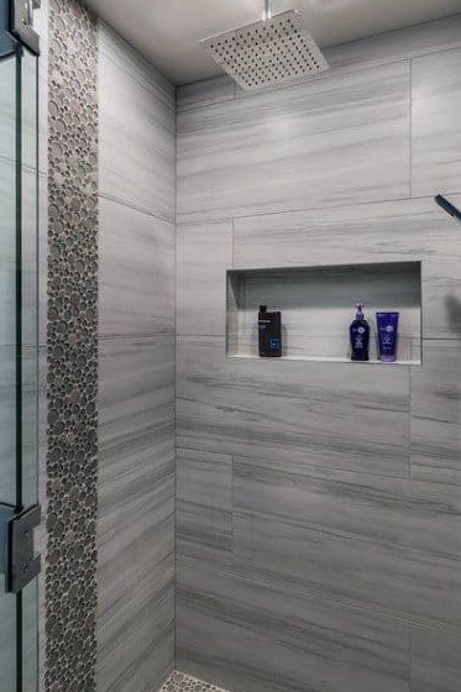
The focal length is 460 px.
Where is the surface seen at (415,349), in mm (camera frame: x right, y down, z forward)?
(606, 8, 1494)

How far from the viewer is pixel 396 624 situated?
1.48 metres

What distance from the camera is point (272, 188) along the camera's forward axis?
5.26ft

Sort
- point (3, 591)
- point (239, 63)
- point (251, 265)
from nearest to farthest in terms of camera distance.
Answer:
1. point (3, 591)
2. point (239, 63)
3. point (251, 265)

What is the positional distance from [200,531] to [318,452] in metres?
0.57

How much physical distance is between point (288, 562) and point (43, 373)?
1.04m

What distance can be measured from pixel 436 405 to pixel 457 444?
0.12 m

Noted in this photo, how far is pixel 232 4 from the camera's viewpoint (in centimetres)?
132

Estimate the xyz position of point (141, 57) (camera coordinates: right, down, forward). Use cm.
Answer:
(-31, -100, 157)

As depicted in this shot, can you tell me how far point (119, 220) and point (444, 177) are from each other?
102 centimetres

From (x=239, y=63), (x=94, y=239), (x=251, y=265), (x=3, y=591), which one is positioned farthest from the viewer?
(x=251, y=265)

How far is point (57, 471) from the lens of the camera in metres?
1.28

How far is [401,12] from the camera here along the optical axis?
1.32 m

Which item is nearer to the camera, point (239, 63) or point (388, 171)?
point (239, 63)

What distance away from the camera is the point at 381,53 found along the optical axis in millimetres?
1425

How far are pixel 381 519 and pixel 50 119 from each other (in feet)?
4.98

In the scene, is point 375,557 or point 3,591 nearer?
point 3,591

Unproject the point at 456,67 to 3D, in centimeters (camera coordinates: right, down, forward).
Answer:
(68, -84, 133)

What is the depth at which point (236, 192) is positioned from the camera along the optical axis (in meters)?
1.66

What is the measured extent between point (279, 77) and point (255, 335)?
2.85 ft

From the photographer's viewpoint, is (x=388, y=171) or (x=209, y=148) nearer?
(x=388, y=171)

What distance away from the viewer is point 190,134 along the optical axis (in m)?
1.73

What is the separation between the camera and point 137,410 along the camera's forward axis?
1.60m
